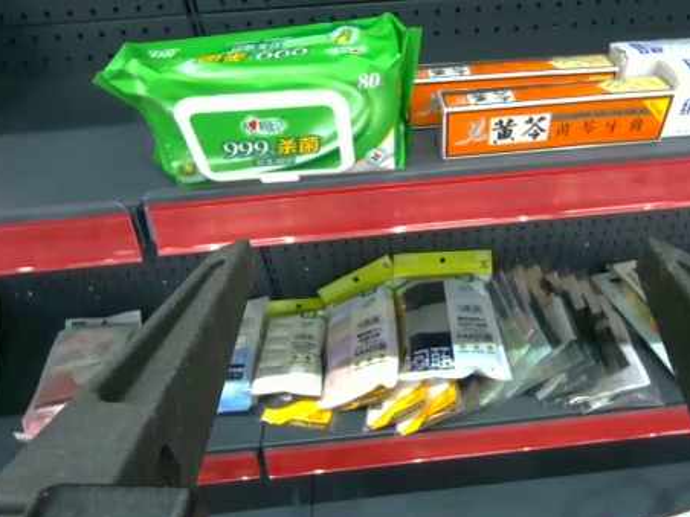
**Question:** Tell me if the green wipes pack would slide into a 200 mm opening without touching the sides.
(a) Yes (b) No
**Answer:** a

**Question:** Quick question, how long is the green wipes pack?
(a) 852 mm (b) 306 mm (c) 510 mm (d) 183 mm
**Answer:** d

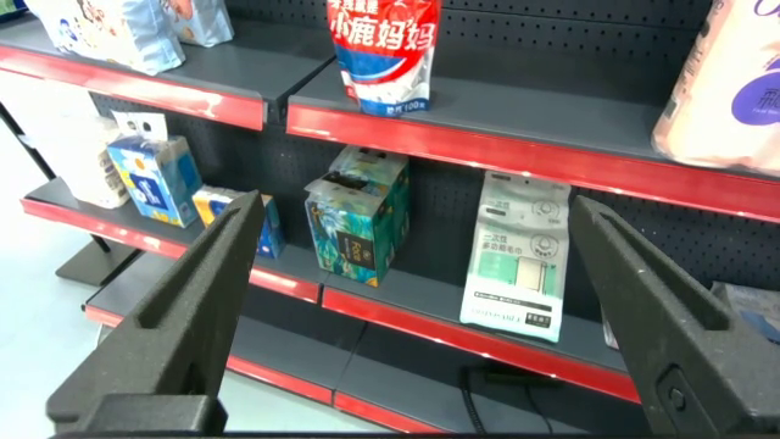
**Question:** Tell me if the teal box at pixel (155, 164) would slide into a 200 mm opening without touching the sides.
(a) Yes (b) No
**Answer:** a

